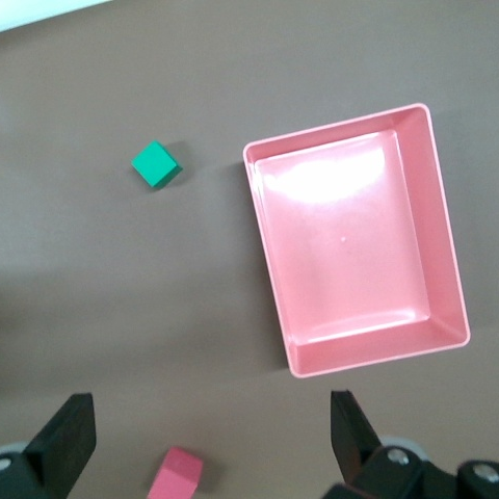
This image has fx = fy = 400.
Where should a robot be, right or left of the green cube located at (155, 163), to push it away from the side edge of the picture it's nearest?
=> Left
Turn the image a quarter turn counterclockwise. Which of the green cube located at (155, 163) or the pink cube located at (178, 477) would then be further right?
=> The pink cube
